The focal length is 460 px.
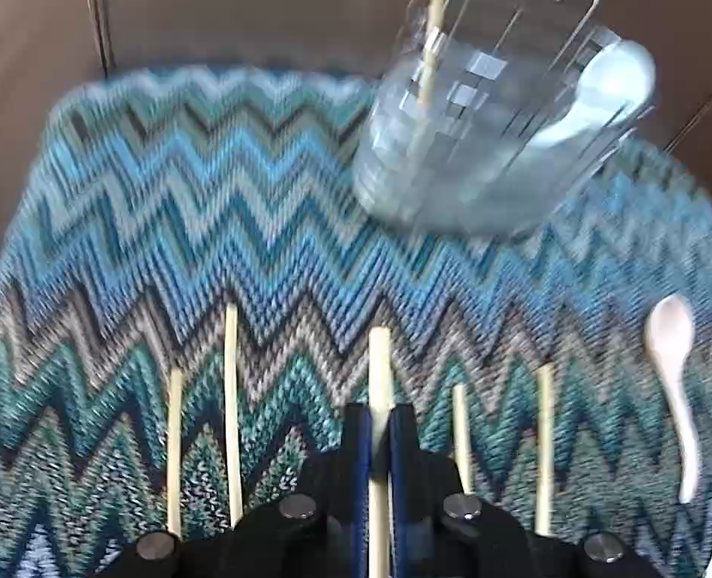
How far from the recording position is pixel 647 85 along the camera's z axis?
0.20 m

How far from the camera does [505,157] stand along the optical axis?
24.4cm

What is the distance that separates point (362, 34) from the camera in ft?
1.05

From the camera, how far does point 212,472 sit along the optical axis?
0.20m

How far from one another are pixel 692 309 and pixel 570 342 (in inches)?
5.92

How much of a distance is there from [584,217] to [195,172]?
289 millimetres

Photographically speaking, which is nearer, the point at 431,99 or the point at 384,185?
the point at 431,99

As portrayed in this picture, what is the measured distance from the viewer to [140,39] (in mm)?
301

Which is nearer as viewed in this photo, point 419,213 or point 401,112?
point 401,112

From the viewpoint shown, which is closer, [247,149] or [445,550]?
[445,550]

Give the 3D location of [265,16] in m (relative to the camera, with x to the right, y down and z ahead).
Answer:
(-0.071, -0.207, 0.300)

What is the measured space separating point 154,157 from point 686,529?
17.38 inches

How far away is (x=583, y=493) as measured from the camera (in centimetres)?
22.6

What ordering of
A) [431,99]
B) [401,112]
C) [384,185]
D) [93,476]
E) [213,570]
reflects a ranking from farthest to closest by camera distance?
[384,185]
[401,112]
[431,99]
[93,476]
[213,570]

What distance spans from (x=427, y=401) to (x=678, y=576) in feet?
0.74

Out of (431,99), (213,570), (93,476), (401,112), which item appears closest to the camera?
(213,570)

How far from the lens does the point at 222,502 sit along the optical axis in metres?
0.19

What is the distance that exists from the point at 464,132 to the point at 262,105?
0.535 ft

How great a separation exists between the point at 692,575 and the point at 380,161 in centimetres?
35.7

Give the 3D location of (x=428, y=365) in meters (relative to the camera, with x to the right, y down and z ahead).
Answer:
(0.039, 0.042, 0.247)

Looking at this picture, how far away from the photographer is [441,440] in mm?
229

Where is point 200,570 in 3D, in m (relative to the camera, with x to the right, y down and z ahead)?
(-0.027, 0.048, 0.064)

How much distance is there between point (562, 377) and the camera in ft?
0.85
